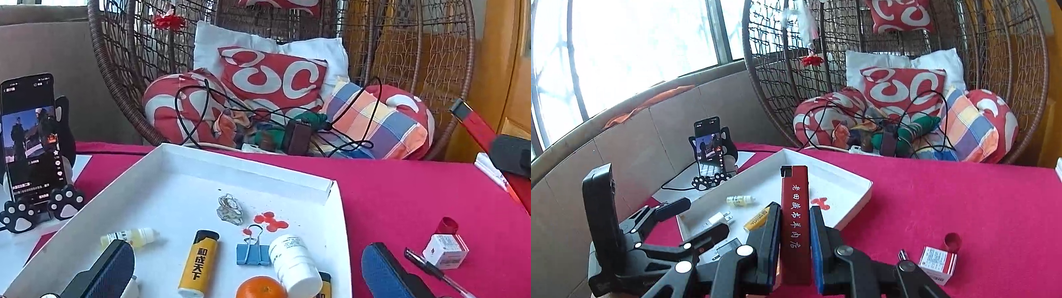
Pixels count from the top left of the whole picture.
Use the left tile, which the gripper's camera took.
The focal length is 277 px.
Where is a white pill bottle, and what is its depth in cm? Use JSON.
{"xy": [294, 266], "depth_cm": 21.9}
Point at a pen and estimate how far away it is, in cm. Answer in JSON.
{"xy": [445, 279], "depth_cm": 24.6}
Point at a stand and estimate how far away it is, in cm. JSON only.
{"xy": [67, 202], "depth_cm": 25.0}
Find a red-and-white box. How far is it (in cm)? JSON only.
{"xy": [445, 251], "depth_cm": 25.3}
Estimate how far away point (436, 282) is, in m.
0.248
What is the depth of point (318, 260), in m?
0.278
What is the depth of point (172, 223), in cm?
29.9
